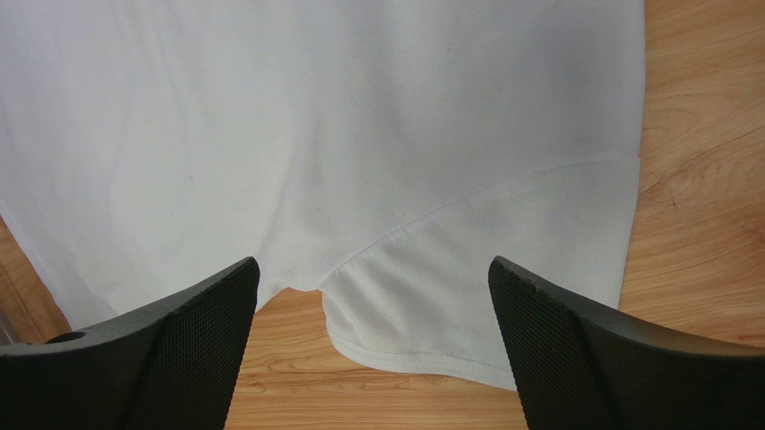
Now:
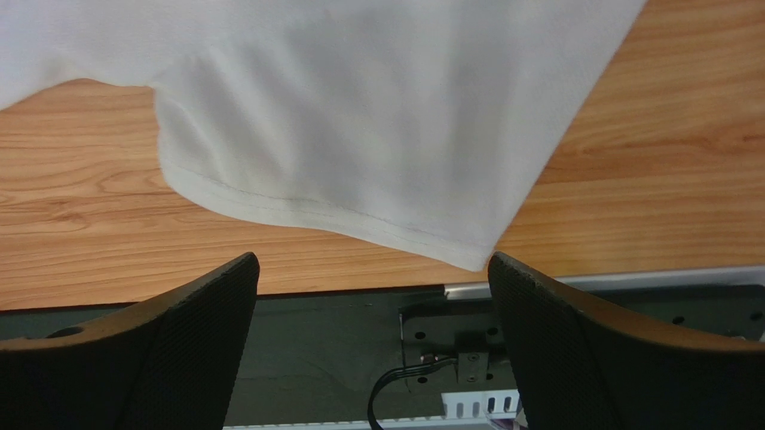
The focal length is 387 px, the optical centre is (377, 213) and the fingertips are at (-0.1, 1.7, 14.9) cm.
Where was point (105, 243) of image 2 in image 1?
[274, 401]
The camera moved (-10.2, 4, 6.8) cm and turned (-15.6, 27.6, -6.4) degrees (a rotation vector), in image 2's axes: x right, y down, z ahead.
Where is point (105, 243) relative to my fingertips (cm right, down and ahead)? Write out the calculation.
Same point in image 1: (274, 401)
Lens distortion: small
Without the rotation = (274, 401) rotated by (15.6, -27.6, 6.4) degrees = (27, 291)
Parallax in x = 27 - 105 = -78 px
Pixels from centre = 27 - 377 = -350 px
Depth = (focal length * move right - pixels from centre * move ahead) / parallax = (387 * (-10.2) - (-350) * 6.8) / (-78) = (-3947.4 - (-2380)) / (-78) = -1567.4 / (-78) = 20.1 cm
Right of the camera: about -14.3 cm
Down from the camera: about 1.6 cm
From the fingertips = (right, down, depth) - fingertips = (-14.3, 1.6, 20.1) - (-0.1, 1.7, 14.9) = (-14.2, -0.1, 5.2) cm
Would closing now pinch that exact spot? no
